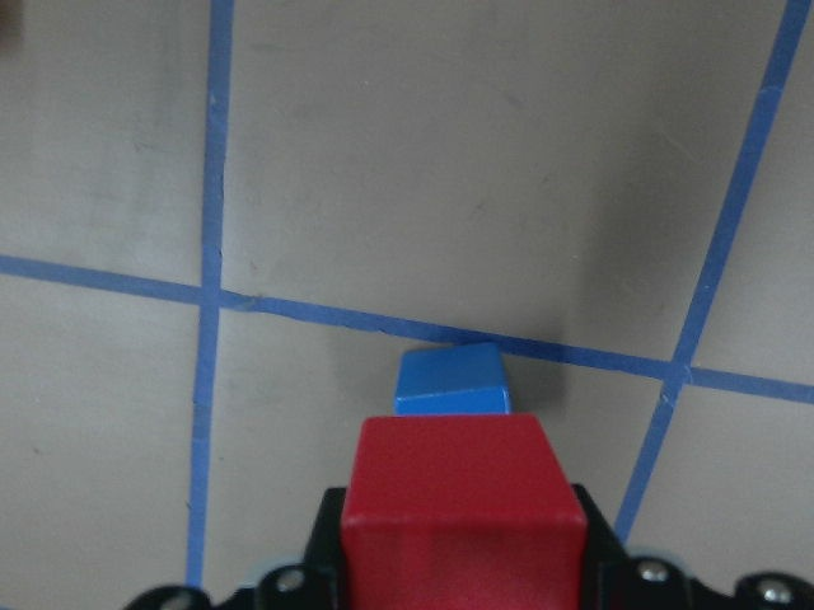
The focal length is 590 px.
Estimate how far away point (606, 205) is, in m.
0.27
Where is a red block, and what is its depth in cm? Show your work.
Pixel: (464, 520)
Opposite edges: (344, 512), (581, 512)
Size in pixels = 581 - 344 = 237 px
Real size ~ 5.0 cm
Distance = focal length * real size / size in pixels = 590 * 5.0 / 237 = 12.4 cm
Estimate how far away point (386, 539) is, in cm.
12.2
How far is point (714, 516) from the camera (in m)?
0.32
